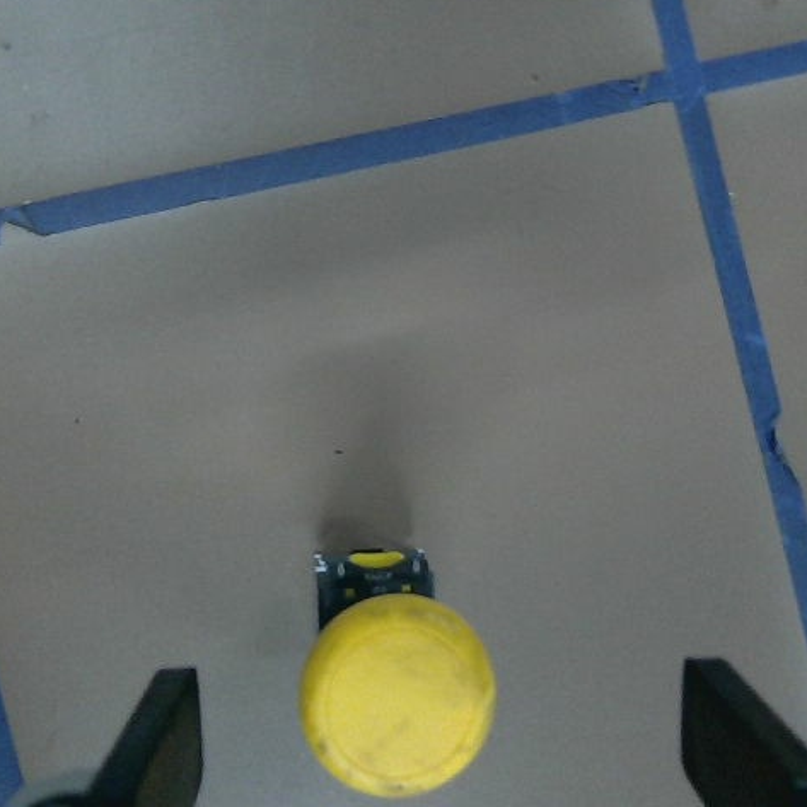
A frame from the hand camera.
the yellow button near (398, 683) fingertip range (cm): 0.8
